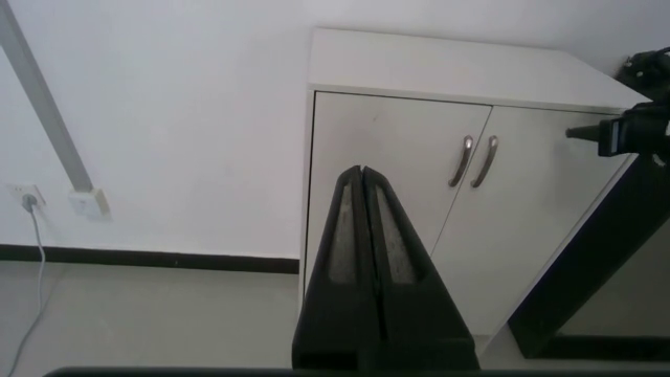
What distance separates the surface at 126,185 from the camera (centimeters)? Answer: Approximately 59.1 cm.
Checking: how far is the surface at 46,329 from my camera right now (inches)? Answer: The camera is 24.4 in from the surface at 46,329.
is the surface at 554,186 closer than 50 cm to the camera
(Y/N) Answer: Y
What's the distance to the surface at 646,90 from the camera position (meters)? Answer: Its depth is about 0.443 m.
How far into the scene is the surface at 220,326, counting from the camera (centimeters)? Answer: Somewhere near 64.8 cm.
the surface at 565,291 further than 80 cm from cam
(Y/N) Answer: N
